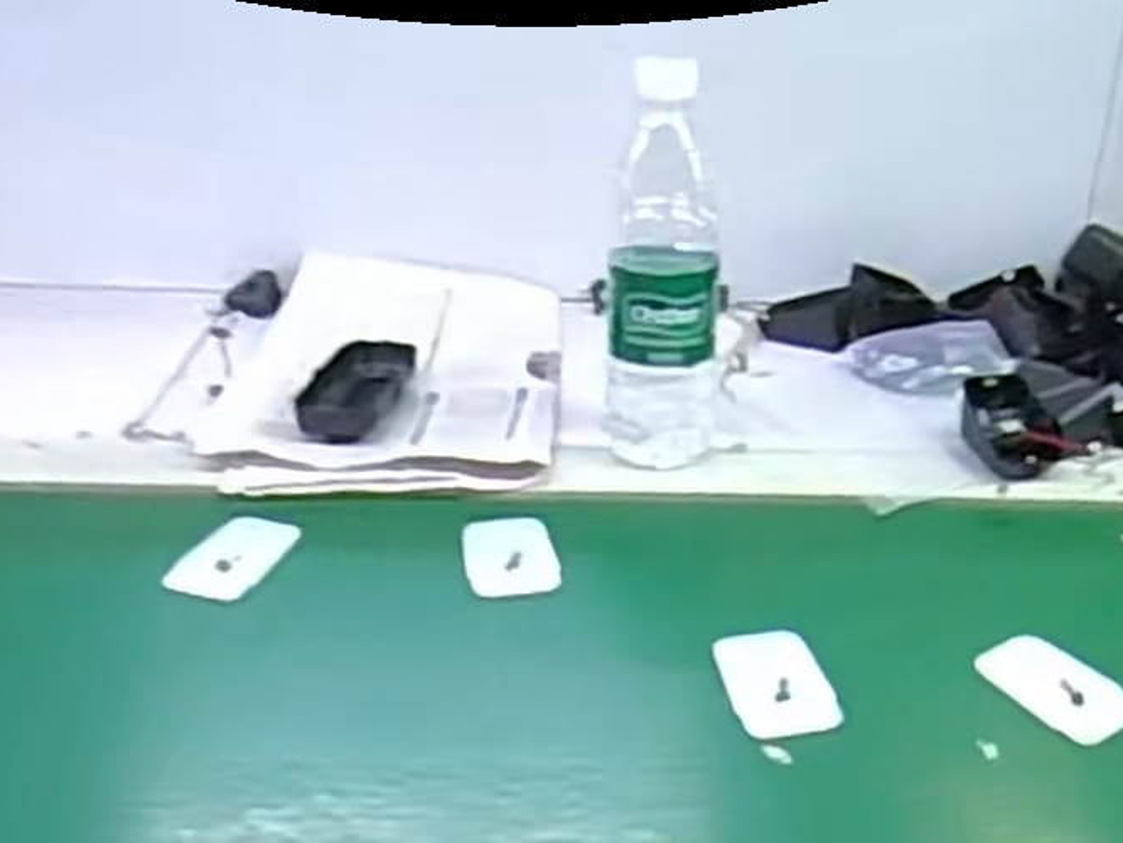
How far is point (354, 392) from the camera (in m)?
0.814
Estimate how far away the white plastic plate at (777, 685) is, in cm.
61.0
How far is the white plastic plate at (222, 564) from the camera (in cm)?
68.3
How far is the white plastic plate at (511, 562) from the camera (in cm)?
69.2
